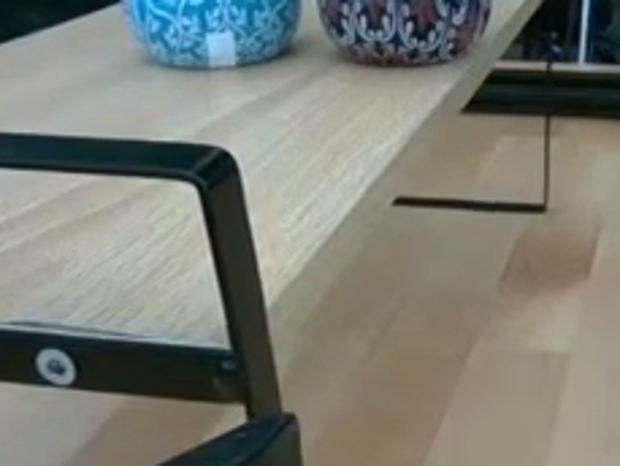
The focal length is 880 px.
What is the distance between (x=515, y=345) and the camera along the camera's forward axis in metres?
0.419

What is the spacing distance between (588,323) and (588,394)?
2.50 inches

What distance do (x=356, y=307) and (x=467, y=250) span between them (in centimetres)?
8.9

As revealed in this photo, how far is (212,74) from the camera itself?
346mm

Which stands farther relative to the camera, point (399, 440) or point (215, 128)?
point (399, 440)

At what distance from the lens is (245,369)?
0.131 meters

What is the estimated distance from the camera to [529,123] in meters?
0.725

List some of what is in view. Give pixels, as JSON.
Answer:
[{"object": "raised shelf", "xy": [36, 158]}]

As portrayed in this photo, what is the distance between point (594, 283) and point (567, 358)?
0.262 ft

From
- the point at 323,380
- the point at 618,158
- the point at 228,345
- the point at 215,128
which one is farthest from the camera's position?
the point at 618,158

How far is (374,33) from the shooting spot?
33.2 centimetres

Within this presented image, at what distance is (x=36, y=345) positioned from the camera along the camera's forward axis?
0.141m

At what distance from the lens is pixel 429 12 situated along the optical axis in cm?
32.4

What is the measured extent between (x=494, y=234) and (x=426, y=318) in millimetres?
110

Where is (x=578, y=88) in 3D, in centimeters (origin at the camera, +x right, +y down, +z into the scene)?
(23.0, -12.6, 73.8)

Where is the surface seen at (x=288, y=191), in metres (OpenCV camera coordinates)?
(-0.004, -0.010, 0.225)

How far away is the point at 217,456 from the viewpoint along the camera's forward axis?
0.094 m

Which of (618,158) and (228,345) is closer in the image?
(228,345)
